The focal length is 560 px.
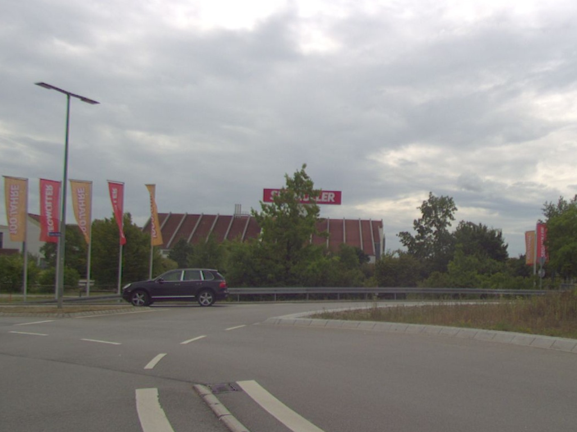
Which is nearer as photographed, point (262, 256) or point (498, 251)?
point (262, 256)

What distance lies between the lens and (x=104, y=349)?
1087cm

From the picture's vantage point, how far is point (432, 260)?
5074 cm

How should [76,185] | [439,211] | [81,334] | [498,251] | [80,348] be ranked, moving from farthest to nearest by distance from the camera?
[498,251]
[439,211]
[76,185]
[81,334]
[80,348]

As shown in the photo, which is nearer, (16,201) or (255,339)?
(255,339)

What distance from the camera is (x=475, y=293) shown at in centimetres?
3472

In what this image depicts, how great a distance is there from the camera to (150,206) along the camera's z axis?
38605 mm

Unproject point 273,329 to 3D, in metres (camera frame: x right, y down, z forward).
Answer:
(-0.38, 2.94, 14.85)

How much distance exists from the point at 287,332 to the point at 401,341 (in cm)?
345

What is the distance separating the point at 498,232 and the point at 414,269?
3454 cm

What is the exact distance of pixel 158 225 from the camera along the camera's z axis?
38207 millimetres

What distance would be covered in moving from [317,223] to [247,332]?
94.2 feet

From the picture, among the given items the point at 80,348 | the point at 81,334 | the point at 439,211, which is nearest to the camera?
the point at 80,348

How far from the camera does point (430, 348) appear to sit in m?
10.8

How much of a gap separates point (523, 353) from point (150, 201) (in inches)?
1254

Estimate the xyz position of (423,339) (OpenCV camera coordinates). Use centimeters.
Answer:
(302, 270, 1219)

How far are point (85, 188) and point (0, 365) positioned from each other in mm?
31725

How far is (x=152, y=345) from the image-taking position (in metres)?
11.4

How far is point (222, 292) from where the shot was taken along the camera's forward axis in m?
26.1

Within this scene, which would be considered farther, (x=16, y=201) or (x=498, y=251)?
(x=498, y=251)

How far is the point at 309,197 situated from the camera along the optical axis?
136ft

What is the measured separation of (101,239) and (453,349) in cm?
5741

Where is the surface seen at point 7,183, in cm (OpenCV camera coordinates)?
(-1792, -197, 3859)
